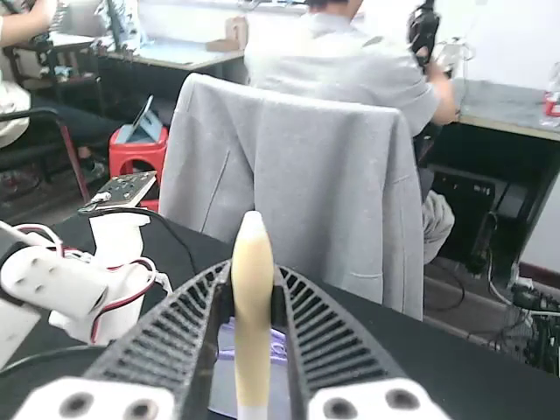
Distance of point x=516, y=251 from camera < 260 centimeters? Yes
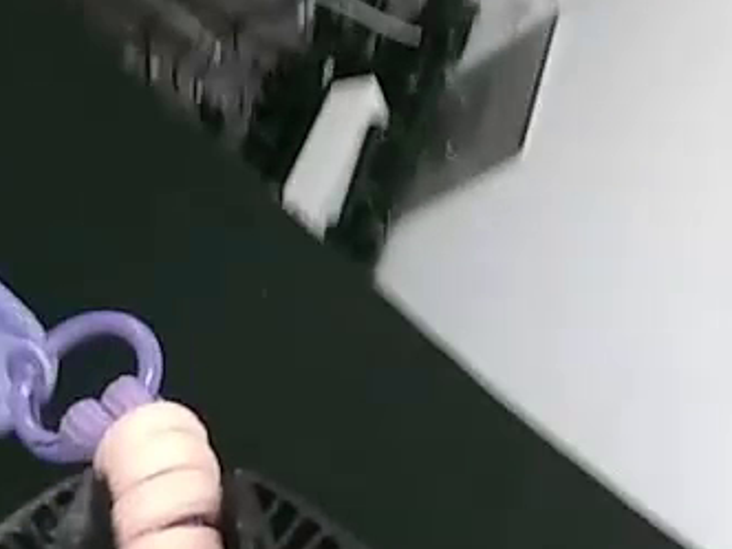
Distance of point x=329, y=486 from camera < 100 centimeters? Yes
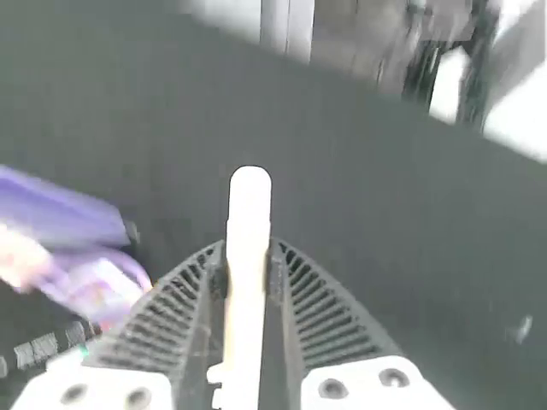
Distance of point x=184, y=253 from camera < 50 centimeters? Yes
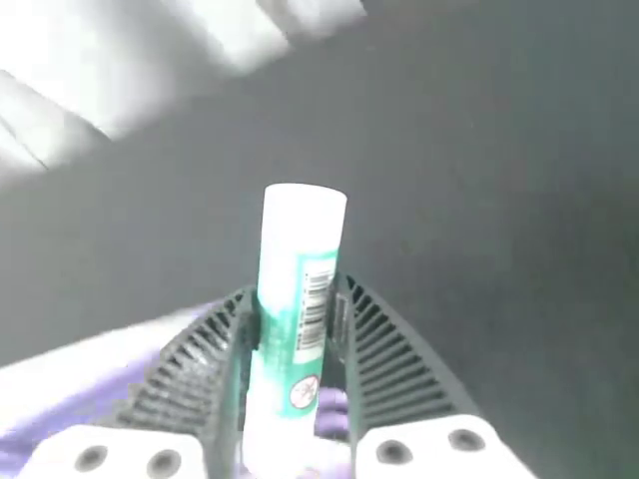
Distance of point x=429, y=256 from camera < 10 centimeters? No
